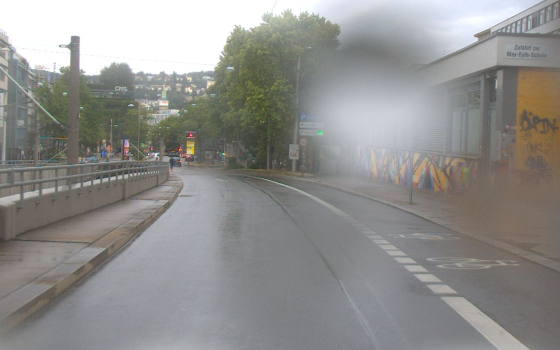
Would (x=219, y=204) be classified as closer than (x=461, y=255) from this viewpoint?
No

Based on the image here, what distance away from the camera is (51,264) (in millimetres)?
8715

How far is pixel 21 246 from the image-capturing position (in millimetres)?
10185

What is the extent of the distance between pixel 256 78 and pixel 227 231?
46539 mm

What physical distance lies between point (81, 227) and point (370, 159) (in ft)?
125

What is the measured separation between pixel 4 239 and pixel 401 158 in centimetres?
2841

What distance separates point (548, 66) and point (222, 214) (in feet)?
32.9

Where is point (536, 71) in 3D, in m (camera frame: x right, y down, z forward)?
(7.29, -2.81, 20.00)

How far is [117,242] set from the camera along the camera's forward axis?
11.0 meters

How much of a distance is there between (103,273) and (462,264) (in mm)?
4797

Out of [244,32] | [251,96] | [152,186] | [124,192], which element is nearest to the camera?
[124,192]

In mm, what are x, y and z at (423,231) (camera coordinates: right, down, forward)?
(2804, 1041, 13905)

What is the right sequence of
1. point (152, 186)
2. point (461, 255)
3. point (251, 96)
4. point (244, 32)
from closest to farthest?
point (461, 255) → point (152, 186) → point (251, 96) → point (244, 32)

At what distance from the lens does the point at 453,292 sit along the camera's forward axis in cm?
795

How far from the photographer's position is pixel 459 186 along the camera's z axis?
24.6 meters

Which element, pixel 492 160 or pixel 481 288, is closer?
pixel 481 288

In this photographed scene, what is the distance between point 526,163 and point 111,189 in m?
11.4

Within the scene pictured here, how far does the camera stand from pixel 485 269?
9.50m

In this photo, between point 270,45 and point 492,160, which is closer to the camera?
point 492,160

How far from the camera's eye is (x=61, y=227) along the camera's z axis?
503 inches

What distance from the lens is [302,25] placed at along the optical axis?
195ft

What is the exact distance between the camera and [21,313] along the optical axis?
6272 mm

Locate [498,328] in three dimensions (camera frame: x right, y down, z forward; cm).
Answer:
(193, 129, 632)
